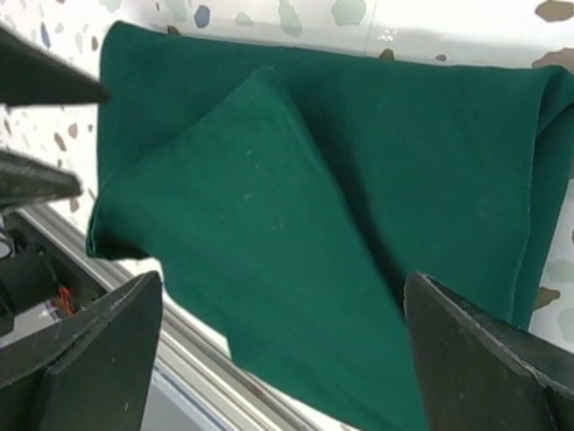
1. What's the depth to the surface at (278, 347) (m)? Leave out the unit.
0.288
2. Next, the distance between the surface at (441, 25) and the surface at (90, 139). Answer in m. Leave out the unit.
0.333
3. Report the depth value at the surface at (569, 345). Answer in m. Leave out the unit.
0.252
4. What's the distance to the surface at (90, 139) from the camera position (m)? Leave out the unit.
0.466
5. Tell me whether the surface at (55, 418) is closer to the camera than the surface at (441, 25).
yes
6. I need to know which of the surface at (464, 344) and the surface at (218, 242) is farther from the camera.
surface at (218, 242)
